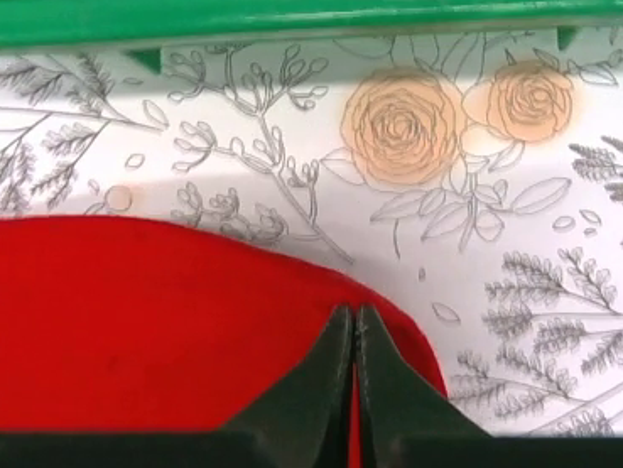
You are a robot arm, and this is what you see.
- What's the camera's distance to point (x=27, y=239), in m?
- I'd estimate 0.223 meters.
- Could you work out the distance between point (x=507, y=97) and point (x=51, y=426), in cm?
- approx 18.3 centimeters
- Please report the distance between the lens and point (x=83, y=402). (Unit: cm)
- Depth: 22.1 centimeters.
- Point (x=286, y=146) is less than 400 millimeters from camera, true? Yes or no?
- yes
